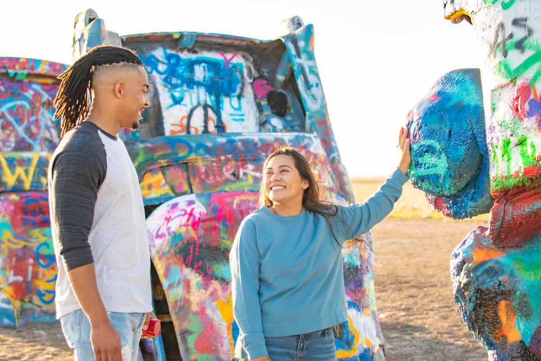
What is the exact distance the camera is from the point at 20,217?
5.71m

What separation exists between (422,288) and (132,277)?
5525 mm

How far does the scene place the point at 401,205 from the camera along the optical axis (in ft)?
76.2

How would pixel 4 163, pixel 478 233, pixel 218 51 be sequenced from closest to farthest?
pixel 478 233
pixel 218 51
pixel 4 163

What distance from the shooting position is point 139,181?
3.70m

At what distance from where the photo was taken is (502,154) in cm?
178

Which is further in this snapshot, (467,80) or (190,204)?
(190,204)

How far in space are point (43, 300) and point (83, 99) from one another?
13.2ft

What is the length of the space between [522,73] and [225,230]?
210cm

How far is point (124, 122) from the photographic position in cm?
231

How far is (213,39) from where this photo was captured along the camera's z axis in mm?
4582

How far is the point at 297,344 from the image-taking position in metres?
2.33

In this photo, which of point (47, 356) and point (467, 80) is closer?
point (467, 80)

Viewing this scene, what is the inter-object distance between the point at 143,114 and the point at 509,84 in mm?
2911

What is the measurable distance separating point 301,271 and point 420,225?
1333 centimetres

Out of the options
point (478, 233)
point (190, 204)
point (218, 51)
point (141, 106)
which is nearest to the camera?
point (478, 233)

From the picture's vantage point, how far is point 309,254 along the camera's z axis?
7.75 ft

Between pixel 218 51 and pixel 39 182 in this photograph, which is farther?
pixel 39 182

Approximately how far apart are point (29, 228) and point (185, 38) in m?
2.45

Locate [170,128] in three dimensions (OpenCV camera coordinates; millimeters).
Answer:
(-680, -353, 4332)

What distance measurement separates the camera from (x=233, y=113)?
4.55m

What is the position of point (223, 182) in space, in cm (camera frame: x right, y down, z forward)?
(-28, 1, 385)

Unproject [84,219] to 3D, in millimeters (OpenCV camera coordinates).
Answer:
(-592, 126, 2035)
